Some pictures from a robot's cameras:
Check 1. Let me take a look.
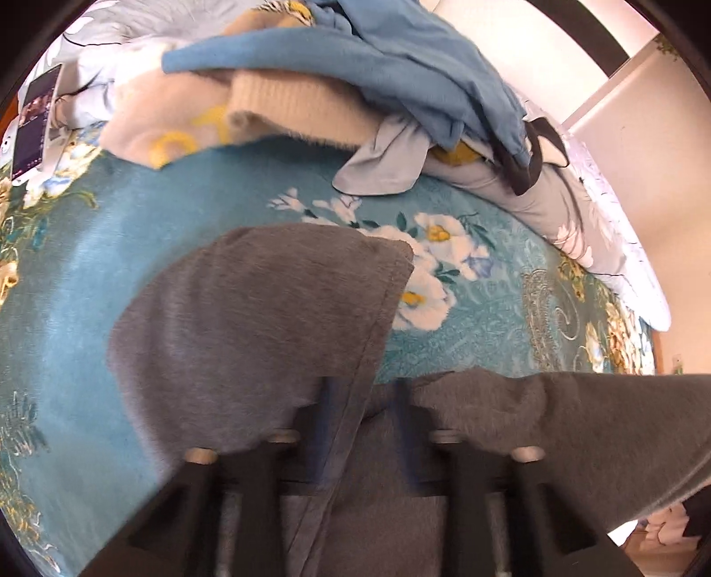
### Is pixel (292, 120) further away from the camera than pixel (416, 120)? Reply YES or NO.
NO.

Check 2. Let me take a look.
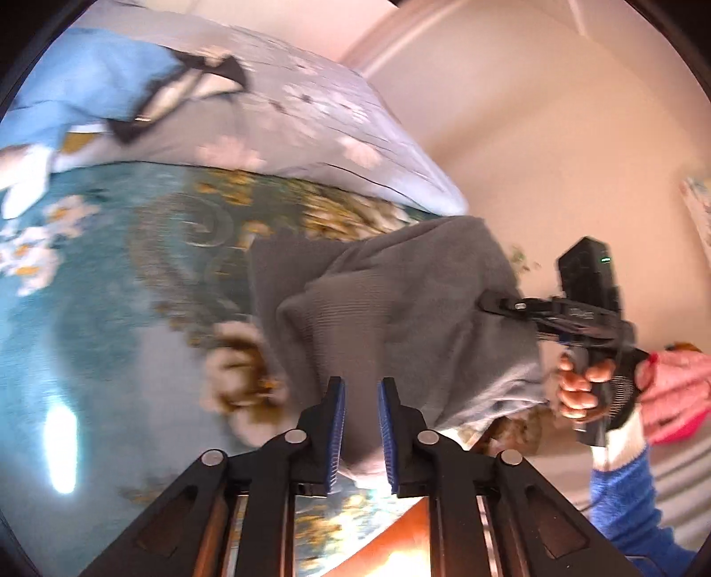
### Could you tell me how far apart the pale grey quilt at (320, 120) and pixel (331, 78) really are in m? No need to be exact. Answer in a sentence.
The direct distance between the pale grey quilt at (320, 120) and pixel (331, 78) works out to 0.49 m.

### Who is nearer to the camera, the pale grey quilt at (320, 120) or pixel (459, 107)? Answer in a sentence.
Weighing the pale grey quilt at (320, 120) against pixel (459, 107) for camera distance, the nearer is the pale grey quilt at (320, 120).

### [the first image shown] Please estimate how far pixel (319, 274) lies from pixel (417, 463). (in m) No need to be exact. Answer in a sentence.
distance from pixel (319, 274) to pixel (417, 463) is roughly 0.12 m

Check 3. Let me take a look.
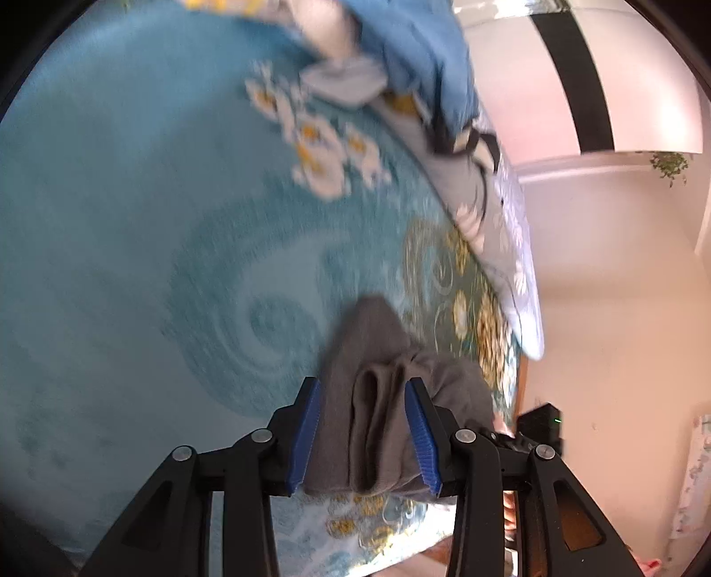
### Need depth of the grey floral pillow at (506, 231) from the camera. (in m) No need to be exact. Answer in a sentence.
By my estimate, the grey floral pillow at (506, 231) is 0.61 m from the camera.

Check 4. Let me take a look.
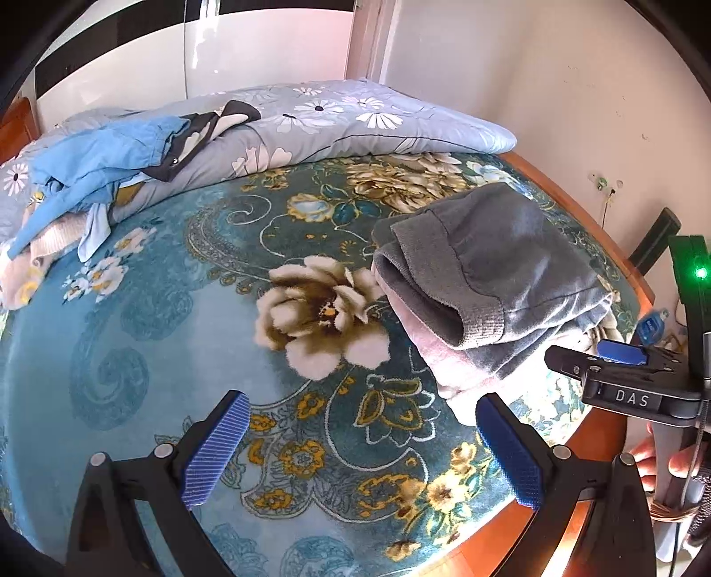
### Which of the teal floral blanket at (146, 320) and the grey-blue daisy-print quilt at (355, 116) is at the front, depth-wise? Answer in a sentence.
Comparing how far the teal floral blanket at (146, 320) and the grey-blue daisy-print quilt at (355, 116) are from the camera, the nearer is the teal floral blanket.

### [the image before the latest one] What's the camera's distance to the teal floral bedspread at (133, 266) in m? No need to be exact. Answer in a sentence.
The teal floral bedspread at (133, 266) is at a depth of 0.13 m.

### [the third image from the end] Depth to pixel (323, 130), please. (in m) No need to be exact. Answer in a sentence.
Pixel (323, 130) lies at roughly 0.50 m from the camera.

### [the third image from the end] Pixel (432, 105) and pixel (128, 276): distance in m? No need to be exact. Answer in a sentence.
In the real scene, pixel (432, 105) and pixel (128, 276) are separated by 2.35 m, point to point.

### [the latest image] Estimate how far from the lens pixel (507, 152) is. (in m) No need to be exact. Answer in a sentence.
The z-distance from the camera to pixel (507, 152) is 0.75 m.

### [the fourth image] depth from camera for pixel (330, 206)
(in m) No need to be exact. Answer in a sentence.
The range from the camera to pixel (330, 206) is 0.41 m.

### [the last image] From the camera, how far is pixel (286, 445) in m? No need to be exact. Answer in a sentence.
Looking through the camera, pixel (286, 445) is about 0.22 m away.

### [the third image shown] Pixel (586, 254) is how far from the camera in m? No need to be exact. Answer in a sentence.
Pixel (586, 254) lies at roughly 1.71 m from the camera.

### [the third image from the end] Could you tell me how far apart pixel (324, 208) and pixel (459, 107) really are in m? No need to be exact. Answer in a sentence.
Measured in 3D, the distance from pixel (324, 208) to pixel (459, 107) is 1.93 m.

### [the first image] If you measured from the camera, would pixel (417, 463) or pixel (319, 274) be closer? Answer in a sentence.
In the comparison between pixel (417, 463) and pixel (319, 274), the closer to the camera is pixel (417, 463).

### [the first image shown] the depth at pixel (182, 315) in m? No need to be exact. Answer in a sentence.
The distance from the camera to pixel (182, 315) is 0.15 m.

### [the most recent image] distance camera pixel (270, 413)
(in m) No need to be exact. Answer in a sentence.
From where the picture was taken, pixel (270, 413) is about 0.23 m away.

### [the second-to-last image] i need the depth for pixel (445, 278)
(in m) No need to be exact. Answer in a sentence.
The distance between the camera and pixel (445, 278) comes out to 0.44 m.

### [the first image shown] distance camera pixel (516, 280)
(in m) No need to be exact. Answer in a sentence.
Pixel (516, 280) has a depth from the camera of 0.30 m.

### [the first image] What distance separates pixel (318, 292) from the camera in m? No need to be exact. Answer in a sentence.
Pixel (318, 292) has a depth from the camera of 0.15 m.

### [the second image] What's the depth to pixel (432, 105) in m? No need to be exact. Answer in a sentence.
The distance between the lens and pixel (432, 105) is 1.68 m.

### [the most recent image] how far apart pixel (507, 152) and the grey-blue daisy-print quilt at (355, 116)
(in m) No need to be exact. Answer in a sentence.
The direct distance between pixel (507, 152) and the grey-blue daisy-print quilt at (355, 116) works out to 0.58 m.

